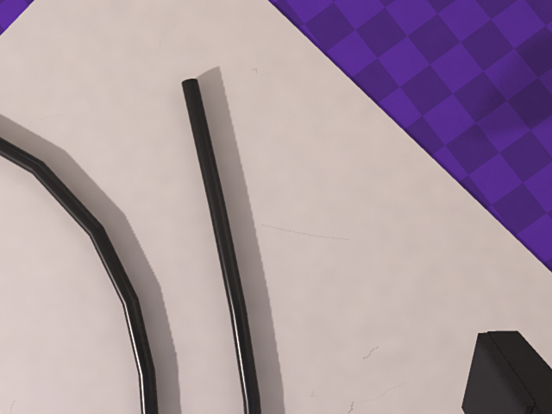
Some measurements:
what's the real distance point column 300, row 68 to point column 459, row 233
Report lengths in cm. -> Just about 9.2 centimeters.
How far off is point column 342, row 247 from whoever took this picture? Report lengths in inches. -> Point column 342, row 247 sits about 7.2 inches away.
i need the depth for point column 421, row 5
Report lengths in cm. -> About 18.6 centimeters.
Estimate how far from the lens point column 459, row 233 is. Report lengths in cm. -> 18.2 centimeters.
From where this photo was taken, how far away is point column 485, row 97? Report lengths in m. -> Around 0.184 meters.
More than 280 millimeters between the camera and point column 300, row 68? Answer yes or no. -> No.
